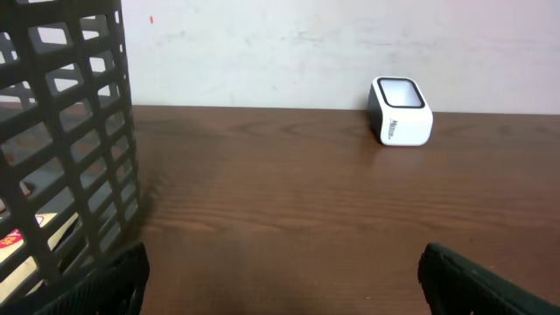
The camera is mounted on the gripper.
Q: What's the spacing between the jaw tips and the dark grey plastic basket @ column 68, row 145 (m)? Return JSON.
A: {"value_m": 0.154}
